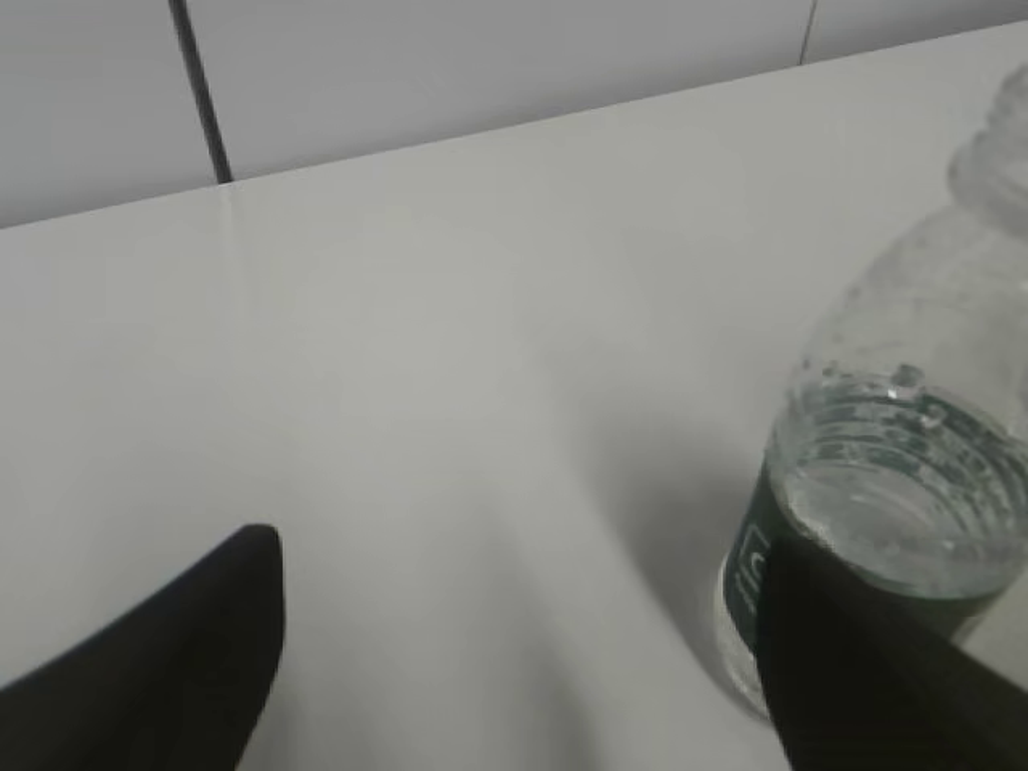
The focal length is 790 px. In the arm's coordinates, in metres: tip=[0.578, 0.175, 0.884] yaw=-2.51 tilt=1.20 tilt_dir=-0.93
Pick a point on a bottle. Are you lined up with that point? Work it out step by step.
Bottle: at (901, 466)
Going straight down, the gripper lands: below the picture
Gap right in the picture ≈ 0.071 m
Gap up in the picture ≈ 0.033 m
Picture right, in the arm's axes = (cos(yaw), sin(yaw)) = (cos(-2.51), sin(-2.51)) = (-0.807, -0.590)
Picture up, in the arm's axes = (-sin(yaw), cos(yaw)) = (0.590, -0.807)
Move = gap right × picture right + gap up × picture up = 0.071 × (-0.807, -0.590) + 0.033 × (0.590, -0.807) = (-0.038, -0.069) m
New position = tip + move = (0.578, 0.175) + (-0.038, -0.069) = (0.540, 0.106) m
Length of the move = √((-0.038)² + (-0.069)²) = 0.079 m
Lined up (within 0.02 m)? 0.079 ≥ 0.02, so no
